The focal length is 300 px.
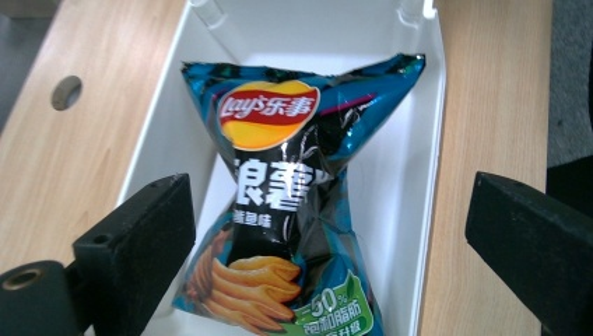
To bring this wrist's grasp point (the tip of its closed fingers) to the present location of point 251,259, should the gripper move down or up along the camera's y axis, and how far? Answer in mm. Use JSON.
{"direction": "down", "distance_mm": 39}

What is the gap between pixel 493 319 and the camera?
201 mm

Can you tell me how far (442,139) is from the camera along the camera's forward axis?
0.793 ft

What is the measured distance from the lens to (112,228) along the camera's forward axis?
6.4 centimetres

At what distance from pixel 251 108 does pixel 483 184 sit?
116 mm

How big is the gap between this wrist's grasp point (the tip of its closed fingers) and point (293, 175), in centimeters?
3.4

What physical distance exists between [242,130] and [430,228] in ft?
0.525

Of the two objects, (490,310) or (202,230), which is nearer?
(490,310)

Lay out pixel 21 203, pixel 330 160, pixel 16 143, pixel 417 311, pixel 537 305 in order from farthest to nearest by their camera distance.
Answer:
pixel 16 143
pixel 21 203
pixel 417 311
pixel 330 160
pixel 537 305

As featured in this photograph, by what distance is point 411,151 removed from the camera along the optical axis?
238mm

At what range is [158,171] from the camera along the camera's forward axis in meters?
0.236

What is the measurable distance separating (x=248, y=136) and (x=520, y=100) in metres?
0.217

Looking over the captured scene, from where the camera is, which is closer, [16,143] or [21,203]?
[21,203]

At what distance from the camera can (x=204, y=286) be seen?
0.593ft

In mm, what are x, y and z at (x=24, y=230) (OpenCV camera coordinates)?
(-303, 70, 337)

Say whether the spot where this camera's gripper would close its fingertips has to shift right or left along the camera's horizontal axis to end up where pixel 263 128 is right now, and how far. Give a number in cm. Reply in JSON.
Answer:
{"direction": "left", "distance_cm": 2.7}

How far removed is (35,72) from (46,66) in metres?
0.018

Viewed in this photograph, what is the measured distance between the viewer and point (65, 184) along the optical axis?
1.112 feet

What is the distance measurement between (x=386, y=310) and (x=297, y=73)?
0.575 ft

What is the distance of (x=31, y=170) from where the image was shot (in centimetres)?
36.0

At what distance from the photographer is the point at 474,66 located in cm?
25.0

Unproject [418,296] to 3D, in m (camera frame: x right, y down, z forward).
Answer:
(0.081, 0.084, 0.197)

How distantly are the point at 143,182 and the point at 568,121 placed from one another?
1.098 meters

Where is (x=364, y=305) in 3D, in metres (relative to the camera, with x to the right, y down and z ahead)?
(0.040, 0.079, 0.173)

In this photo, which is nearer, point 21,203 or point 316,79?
point 316,79

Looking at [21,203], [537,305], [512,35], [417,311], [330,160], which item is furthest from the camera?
[21,203]

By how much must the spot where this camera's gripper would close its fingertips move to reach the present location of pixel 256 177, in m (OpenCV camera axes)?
(-0.029, -0.002, 0.036)
